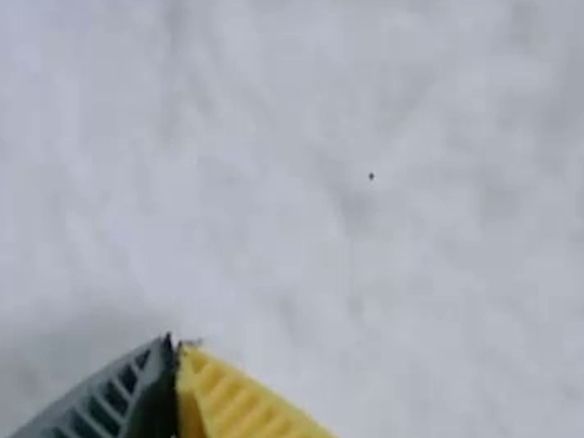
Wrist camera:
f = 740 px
Operator: The spot at (535, 245) and the spot at (488, 302): distance (mm)? Answer in JSON.
Robot: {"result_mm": 14}
Operator: Please give distance of the spot at (235, 248) from the spot at (576, 169). (in mm) Answer in JSON.
Robot: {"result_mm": 66}
Operator: What is the distance between the camera and the spot at (576, 169) (mm)? Answer in JSON.
Robot: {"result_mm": 146}
Operator: In this picture, how far from the camera is the spot at (217, 148) (mm)? Answer in JSON.
Robot: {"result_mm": 145}
Operator: What's the camera's distance to the spot at (182, 392) (mm)? Answer in JSON.
Robot: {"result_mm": 112}
